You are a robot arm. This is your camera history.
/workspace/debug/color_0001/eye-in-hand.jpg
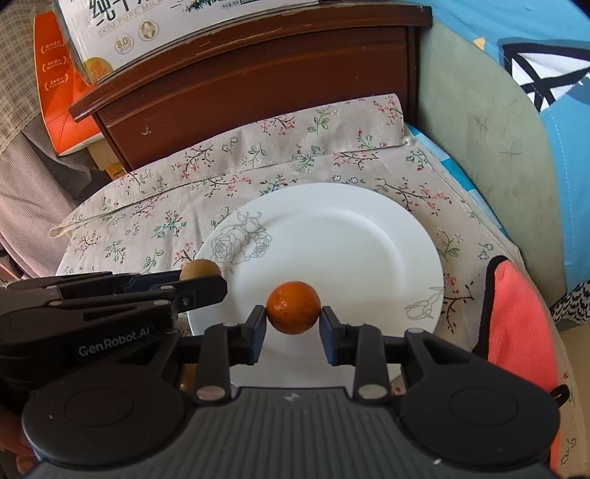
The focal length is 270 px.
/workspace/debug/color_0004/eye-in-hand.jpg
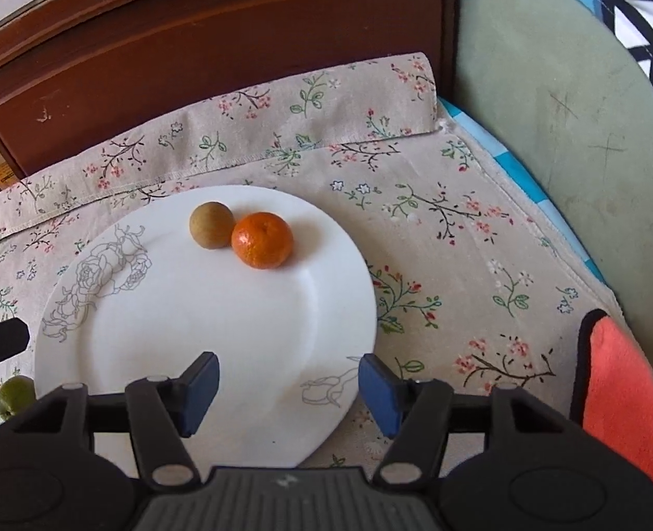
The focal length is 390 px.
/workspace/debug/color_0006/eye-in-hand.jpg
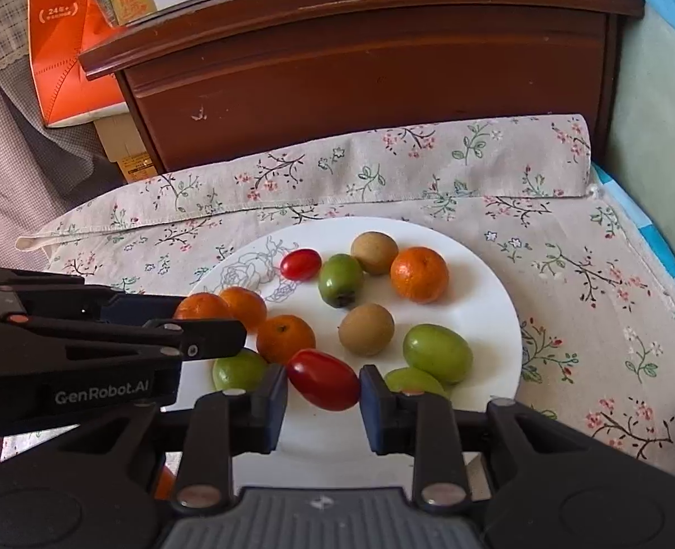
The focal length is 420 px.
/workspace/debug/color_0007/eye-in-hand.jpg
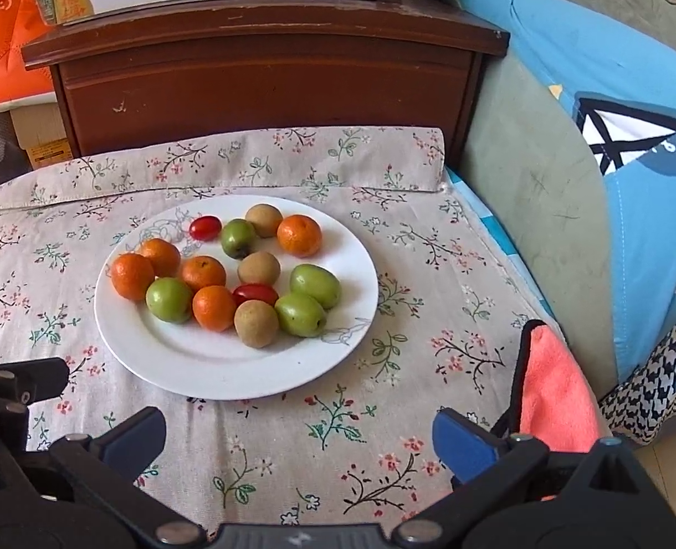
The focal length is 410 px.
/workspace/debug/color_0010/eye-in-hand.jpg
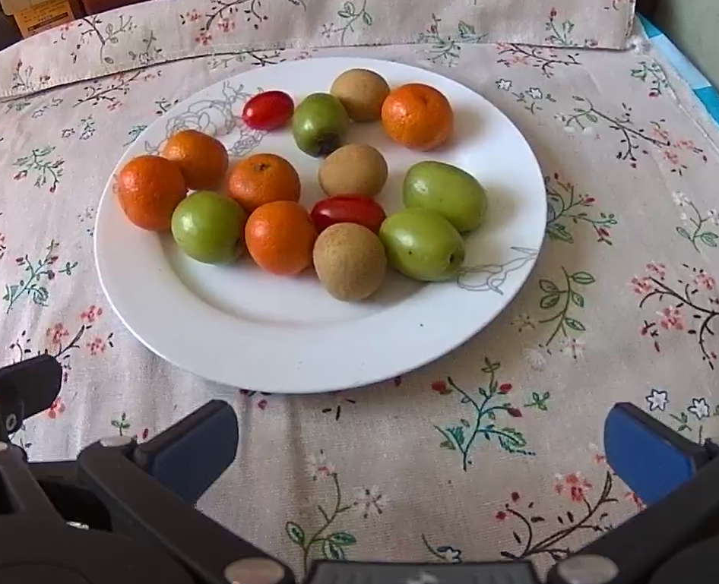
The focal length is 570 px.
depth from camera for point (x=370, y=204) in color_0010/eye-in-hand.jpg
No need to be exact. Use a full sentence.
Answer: The camera sees point (x=370, y=204) in color_0010/eye-in-hand.jpg at a depth of 226 mm.
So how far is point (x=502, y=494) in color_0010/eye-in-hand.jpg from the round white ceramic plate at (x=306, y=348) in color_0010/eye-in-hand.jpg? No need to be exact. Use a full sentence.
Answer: Point (x=502, y=494) in color_0010/eye-in-hand.jpg and the round white ceramic plate at (x=306, y=348) in color_0010/eye-in-hand.jpg sit about 85 mm from each other.
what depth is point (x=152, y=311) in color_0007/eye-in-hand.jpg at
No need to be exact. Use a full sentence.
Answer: Looking through the camera, point (x=152, y=311) in color_0007/eye-in-hand.jpg is about 245 mm away.
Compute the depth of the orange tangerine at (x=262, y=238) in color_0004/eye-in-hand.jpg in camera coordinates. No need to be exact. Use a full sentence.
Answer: The orange tangerine at (x=262, y=238) in color_0004/eye-in-hand.jpg sits 206 mm from the camera.
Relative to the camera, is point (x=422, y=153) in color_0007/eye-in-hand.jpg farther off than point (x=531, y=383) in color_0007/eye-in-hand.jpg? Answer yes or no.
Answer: yes
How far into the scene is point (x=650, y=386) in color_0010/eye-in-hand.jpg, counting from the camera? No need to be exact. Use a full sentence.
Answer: From where the picture was taken, point (x=650, y=386) in color_0010/eye-in-hand.jpg is about 195 mm away.
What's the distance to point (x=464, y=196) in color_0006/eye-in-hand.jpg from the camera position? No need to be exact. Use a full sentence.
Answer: From the lens, point (x=464, y=196) in color_0006/eye-in-hand.jpg is about 325 mm away.
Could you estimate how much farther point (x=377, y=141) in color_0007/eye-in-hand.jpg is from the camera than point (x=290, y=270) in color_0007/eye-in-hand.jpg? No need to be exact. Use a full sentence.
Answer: From the viewpoint, point (x=377, y=141) in color_0007/eye-in-hand.jpg is farther than point (x=290, y=270) in color_0007/eye-in-hand.jpg by approximately 98 mm.
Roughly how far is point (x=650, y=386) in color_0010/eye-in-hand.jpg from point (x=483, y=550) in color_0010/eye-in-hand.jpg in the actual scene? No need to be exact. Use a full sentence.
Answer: The segment joining point (x=650, y=386) in color_0010/eye-in-hand.jpg and point (x=483, y=550) in color_0010/eye-in-hand.jpg has a length of 91 mm.
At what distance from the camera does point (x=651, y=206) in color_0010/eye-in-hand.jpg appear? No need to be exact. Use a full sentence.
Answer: The z-distance from the camera to point (x=651, y=206) in color_0010/eye-in-hand.jpg is 252 mm.
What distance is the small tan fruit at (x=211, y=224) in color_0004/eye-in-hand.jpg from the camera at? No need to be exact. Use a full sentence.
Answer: Along the camera's viewing axis, the small tan fruit at (x=211, y=224) in color_0004/eye-in-hand.jpg is 221 mm out.
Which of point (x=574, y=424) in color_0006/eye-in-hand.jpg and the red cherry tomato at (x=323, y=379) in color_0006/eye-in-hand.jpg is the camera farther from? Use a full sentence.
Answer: Of the pair point (x=574, y=424) in color_0006/eye-in-hand.jpg and the red cherry tomato at (x=323, y=379) in color_0006/eye-in-hand.jpg, the one farther out is point (x=574, y=424) in color_0006/eye-in-hand.jpg.
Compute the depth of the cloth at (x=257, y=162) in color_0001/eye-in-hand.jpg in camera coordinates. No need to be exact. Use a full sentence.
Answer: The cloth at (x=257, y=162) in color_0001/eye-in-hand.jpg sits 330 mm from the camera.
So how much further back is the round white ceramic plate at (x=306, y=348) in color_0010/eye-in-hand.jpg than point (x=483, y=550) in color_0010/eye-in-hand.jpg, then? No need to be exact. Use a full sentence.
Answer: The additional distance from the camera to the round white ceramic plate at (x=306, y=348) in color_0010/eye-in-hand.jpg, beyond point (x=483, y=550) in color_0010/eye-in-hand.jpg, is 36 mm.
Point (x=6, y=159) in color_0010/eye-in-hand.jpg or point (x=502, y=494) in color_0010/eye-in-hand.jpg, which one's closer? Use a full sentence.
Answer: The nearer to the camera, of point (x=502, y=494) in color_0010/eye-in-hand.jpg and point (x=6, y=159) in color_0010/eye-in-hand.jpg, is point (x=502, y=494) in color_0010/eye-in-hand.jpg.
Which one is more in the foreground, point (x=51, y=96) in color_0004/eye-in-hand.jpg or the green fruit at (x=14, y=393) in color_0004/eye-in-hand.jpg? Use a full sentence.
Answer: Between point (x=51, y=96) in color_0004/eye-in-hand.jpg and the green fruit at (x=14, y=393) in color_0004/eye-in-hand.jpg, the one that comes first in depth is the green fruit at (x=14, y=393) in color_0004/eye-in-hand.jpg.
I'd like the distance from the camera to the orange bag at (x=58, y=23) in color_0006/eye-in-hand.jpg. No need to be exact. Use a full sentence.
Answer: The distance between the lens and the orange bag at (x=58, y=23) in color_0006/eye-in-hand.jpg is 368 mm.
